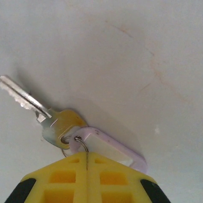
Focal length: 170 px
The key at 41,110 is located 3.8 cm from the end effector's fingertips.
